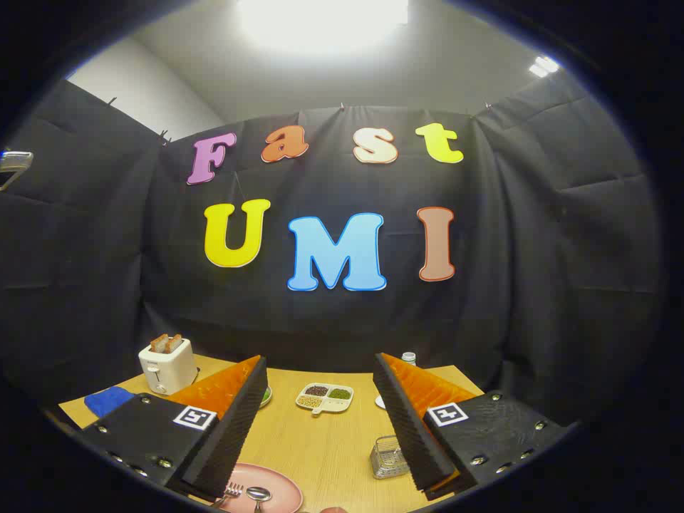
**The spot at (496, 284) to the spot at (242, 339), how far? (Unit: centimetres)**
roughly 104.9 cm

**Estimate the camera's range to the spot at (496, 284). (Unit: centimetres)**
roughly 77.8 cm

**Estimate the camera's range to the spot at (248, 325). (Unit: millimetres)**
roughly 832 mm

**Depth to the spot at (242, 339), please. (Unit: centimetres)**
roughly 82.8 cm

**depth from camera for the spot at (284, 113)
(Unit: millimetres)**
roughly 933 mm

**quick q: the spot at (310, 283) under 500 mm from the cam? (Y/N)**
N

